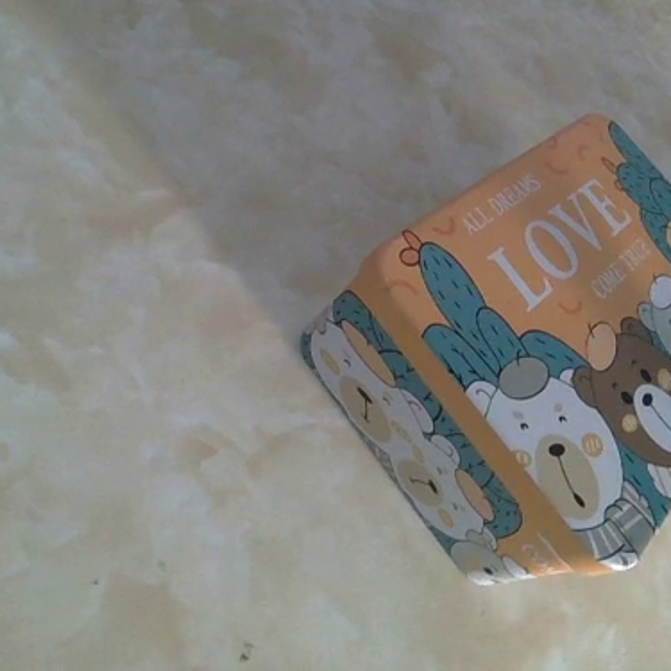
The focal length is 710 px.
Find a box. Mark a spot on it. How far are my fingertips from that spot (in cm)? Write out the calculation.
Where the fingertips would meet: at (334, 504), depth ≈ 9.4 cm
Box: at (541, 356), depth ≈ 24.2 cm
Forward = object depth - fingertip depth = 24.2 - 9.4 = 14.8 cm
Right of the fingertips ≈ 7.2 cm
Down from the fingertips ≈ 0.3 cm
Total distance = √(forward² + right² + down²) = √(14.8² + 7.2² + 0.3²) = 16.5 cm
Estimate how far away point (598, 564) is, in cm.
21.3
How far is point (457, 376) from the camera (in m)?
0.22
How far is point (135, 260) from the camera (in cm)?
27.8
